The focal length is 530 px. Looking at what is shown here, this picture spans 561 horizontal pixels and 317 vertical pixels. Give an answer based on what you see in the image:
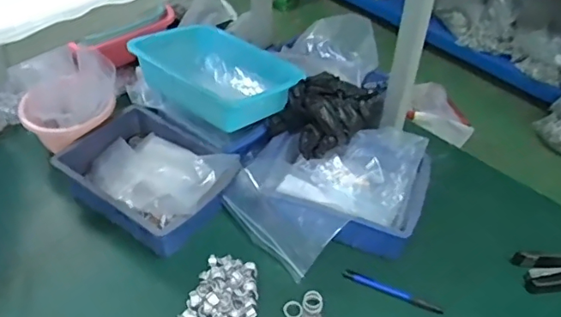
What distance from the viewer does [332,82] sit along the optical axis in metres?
0.889

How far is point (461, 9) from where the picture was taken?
2558mm

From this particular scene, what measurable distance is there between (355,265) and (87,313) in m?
0.371

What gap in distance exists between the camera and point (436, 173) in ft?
3.134

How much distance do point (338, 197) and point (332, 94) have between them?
16.4 cm

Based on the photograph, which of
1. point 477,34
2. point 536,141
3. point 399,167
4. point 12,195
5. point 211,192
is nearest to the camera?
point 211,192

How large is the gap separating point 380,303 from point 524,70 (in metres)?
2.191

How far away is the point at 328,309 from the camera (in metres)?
0.716

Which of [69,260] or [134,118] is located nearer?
[69,260]

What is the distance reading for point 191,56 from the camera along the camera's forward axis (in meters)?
0.934

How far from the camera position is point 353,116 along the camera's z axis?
82.3 cm

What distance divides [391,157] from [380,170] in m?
0.029

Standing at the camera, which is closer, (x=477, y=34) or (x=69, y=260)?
(x=69, y=260)

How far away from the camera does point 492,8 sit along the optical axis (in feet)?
8.190

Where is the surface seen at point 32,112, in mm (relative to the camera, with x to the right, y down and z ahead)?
(-390, -71, 840)

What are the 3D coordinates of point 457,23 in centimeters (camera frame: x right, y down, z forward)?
(86.7, -65.9, 260.7)

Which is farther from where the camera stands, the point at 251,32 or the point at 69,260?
the point at 251,32

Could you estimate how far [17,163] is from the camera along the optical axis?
95.5cm

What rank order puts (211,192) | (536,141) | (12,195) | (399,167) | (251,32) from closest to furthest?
(211,192) < (399,167) < (12,195) < (251,32) < (536,141)

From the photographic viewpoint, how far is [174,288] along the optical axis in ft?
2.408

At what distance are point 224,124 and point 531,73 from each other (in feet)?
7.219

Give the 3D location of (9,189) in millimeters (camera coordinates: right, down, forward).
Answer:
(-483, 55, 951)

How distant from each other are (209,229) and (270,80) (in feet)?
0.996
